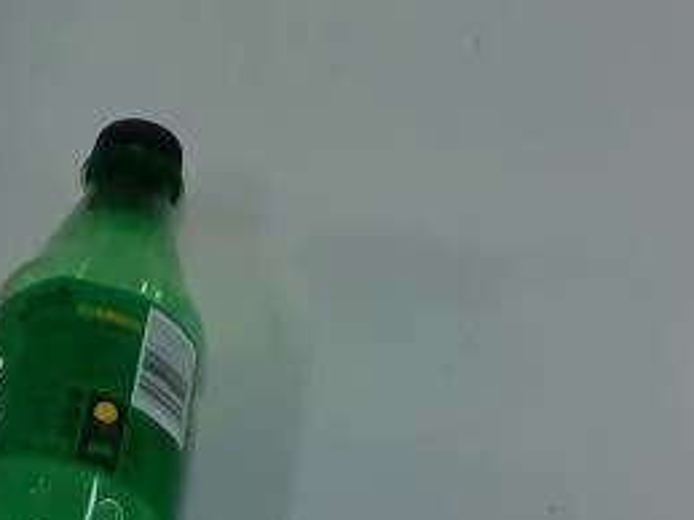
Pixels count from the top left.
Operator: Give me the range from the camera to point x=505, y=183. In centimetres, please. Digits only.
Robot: 55.1
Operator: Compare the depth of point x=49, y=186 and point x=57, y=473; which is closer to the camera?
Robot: point x=57, y=473
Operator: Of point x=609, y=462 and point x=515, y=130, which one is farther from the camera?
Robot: point x=515, y=130
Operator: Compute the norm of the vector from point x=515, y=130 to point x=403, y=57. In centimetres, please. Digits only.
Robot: 5.2
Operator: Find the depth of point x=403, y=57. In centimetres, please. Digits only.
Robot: 59.3
